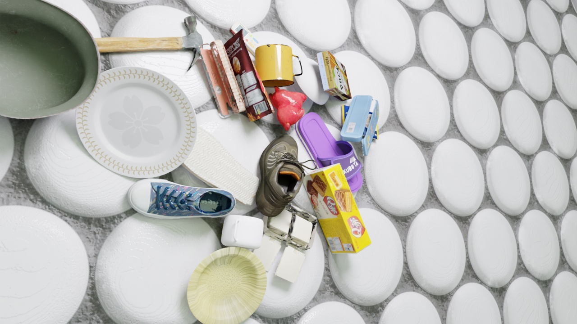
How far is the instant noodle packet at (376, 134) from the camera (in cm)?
124.7
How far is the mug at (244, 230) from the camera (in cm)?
95.1
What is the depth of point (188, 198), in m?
0.857
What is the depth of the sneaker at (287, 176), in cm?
100.7
